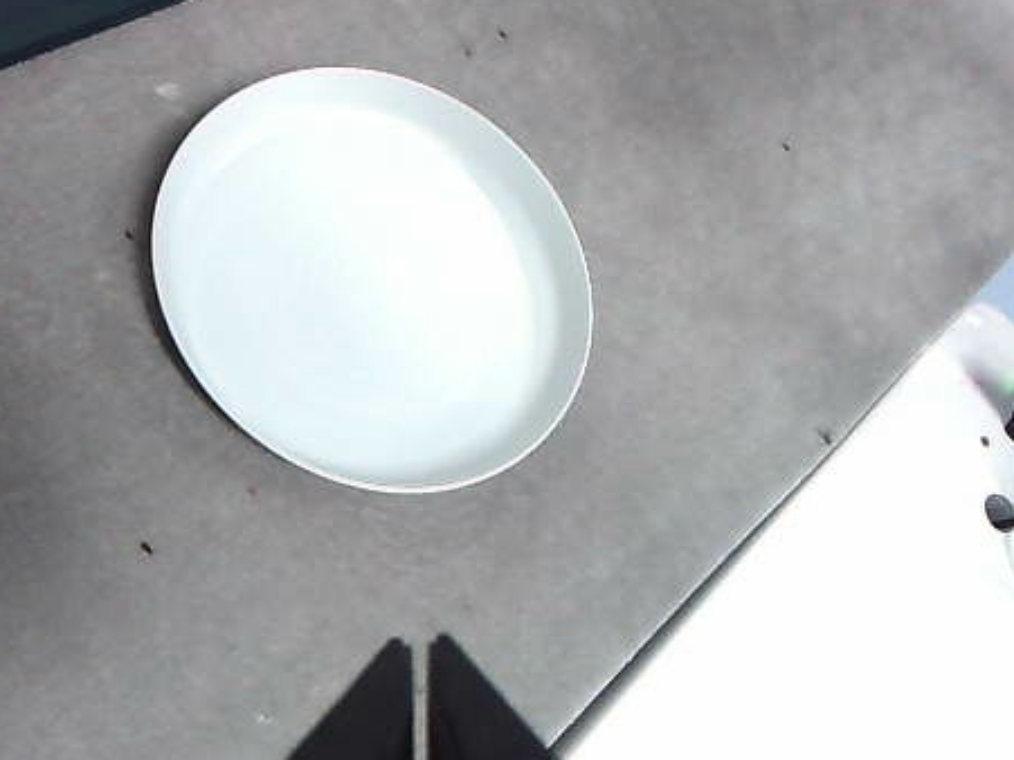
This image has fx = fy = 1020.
The span of the plate from edge to edge is 19 centimetres.
The distance between the lens and the plate is 43 centimetres.
